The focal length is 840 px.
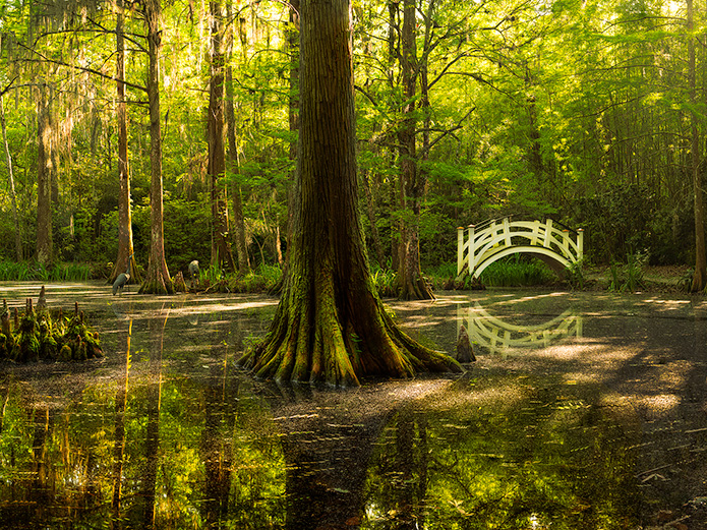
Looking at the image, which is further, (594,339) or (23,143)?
(23,143)

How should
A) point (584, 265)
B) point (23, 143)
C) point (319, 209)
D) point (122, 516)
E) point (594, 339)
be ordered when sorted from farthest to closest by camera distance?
point (23, 143) → point (584, 265) → point (594, 339) → point (319, 209) → point (122, 516)

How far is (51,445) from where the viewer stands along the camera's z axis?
4.50m

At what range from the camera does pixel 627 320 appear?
12.5 m

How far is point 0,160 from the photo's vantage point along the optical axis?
34.2 metres

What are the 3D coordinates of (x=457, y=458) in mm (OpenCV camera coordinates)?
(529, 1020, 4542)

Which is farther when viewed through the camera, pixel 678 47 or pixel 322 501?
pixel 678 47

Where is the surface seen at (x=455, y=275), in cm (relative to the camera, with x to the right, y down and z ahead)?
(257, 27, 2257)

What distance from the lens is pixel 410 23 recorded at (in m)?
18.4

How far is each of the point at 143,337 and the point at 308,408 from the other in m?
4.73

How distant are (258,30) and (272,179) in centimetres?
594

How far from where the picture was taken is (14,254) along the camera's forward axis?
95.5ft

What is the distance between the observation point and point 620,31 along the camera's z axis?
2284cm

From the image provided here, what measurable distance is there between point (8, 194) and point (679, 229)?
21.4 m

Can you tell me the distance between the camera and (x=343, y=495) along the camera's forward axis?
12.5ft

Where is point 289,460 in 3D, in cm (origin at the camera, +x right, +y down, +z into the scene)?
(-35, 103, 441)

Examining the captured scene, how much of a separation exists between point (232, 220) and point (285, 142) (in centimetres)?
594

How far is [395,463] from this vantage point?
441 centimetres

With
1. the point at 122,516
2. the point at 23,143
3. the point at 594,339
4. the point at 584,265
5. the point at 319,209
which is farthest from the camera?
the point at 23,143

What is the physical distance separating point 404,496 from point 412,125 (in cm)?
1480

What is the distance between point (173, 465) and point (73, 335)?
443cm

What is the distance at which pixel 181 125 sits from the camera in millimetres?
20701

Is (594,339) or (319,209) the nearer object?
(319,209)
